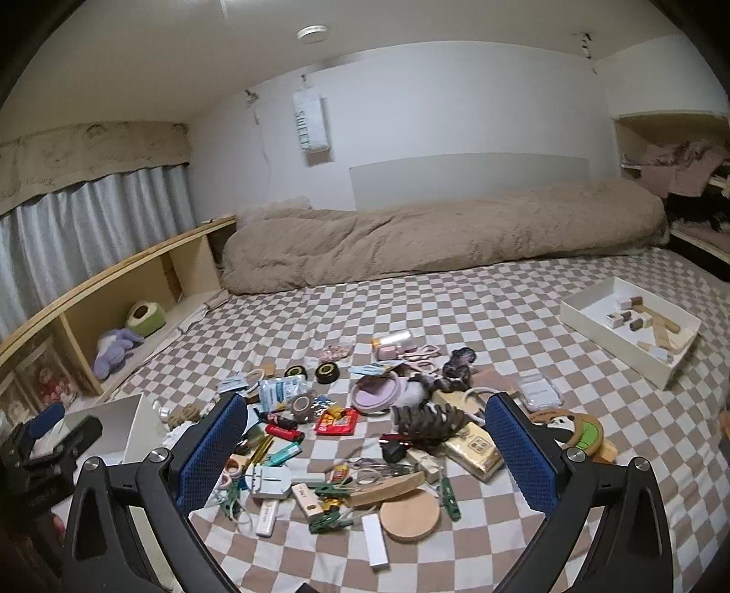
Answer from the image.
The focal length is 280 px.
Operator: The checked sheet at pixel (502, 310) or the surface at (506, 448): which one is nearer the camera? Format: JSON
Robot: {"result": "surface at (506, 448)"}
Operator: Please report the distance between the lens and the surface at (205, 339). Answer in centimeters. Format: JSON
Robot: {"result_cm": 74.9}
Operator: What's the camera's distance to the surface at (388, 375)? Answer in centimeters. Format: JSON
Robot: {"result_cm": 47.8}
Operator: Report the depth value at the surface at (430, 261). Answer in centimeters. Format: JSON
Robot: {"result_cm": 91.6}
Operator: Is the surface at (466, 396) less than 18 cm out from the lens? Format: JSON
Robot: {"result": false}
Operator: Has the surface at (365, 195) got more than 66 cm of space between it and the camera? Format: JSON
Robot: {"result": true}
